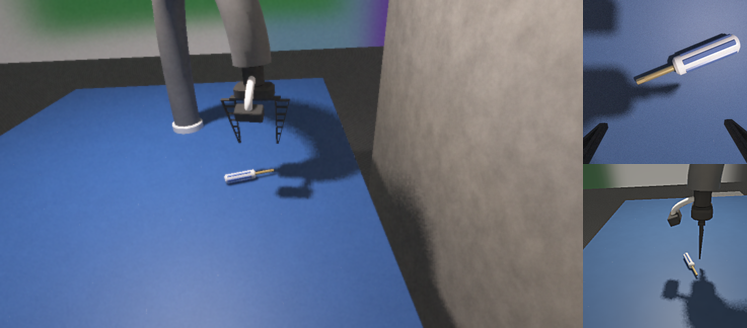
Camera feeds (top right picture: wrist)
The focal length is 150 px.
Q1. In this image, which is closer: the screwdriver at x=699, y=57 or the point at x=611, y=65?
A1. The screwdriver at x=699, y=57

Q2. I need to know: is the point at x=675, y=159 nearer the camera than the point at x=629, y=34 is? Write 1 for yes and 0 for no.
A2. 0

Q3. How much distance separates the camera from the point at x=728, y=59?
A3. Approximately 6.7 in

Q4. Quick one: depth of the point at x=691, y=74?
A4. Approximately 6.9 in

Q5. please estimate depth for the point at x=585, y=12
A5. Approximately 5.9 in

